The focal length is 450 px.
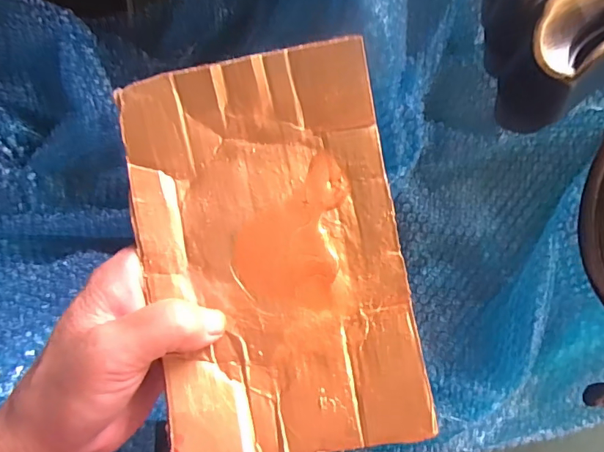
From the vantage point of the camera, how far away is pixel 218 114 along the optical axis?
0.206m

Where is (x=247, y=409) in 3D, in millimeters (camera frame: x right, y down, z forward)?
(-24, 81, 191)

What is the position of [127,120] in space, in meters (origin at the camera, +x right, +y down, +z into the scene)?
(-0.075, -0.044, 0.201)

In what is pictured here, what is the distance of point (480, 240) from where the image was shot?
498 millimetres

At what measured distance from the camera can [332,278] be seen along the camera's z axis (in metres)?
0.200

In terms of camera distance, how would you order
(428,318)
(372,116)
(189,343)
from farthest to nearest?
(428,318) → (372,116) → (189,343)

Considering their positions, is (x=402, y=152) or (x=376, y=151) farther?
(x=402, y=152)

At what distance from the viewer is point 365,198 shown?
203mm

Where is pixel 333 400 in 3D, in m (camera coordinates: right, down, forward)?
(0.014, 0.075, 0.188)

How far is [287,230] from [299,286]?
0.026m

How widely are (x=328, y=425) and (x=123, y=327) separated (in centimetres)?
9.4

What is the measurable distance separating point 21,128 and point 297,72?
0.470 meters

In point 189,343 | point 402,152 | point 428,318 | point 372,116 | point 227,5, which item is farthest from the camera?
point 227,5

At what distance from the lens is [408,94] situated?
450 mm

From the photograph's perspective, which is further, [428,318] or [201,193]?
[428,318]

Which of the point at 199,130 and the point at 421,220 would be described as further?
the point at 421,220

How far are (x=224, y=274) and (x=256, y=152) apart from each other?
5.6 cm

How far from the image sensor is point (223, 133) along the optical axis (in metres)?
0.208

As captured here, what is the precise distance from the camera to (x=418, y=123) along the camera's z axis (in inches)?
17.56

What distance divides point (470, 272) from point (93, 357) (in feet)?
1.388

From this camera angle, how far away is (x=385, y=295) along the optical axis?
0.644 ft

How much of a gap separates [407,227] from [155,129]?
0.346 meters

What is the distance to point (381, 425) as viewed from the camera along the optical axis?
0.180m
